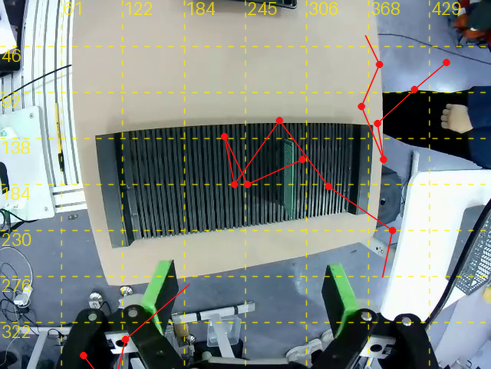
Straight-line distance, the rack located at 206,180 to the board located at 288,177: 133 millimetres.
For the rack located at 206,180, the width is 175 millimetres.
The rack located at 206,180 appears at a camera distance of 441 millimetres.
